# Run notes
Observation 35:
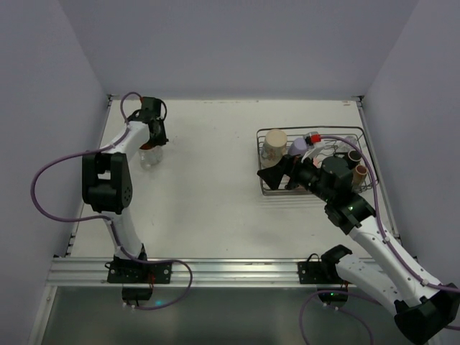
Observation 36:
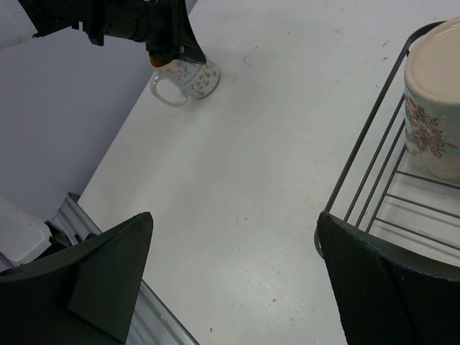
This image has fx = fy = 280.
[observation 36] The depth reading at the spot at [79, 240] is 639 mm.
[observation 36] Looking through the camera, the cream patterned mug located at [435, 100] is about 194 mm away.
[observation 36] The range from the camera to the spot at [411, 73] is 210 mm.
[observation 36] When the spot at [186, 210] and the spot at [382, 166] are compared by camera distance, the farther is the spot at [186, 210].
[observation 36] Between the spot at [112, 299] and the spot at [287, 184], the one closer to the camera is the spot at [112, 299].
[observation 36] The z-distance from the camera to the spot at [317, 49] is 477 mm.
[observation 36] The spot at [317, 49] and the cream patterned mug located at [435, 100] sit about 327 mm from each other.
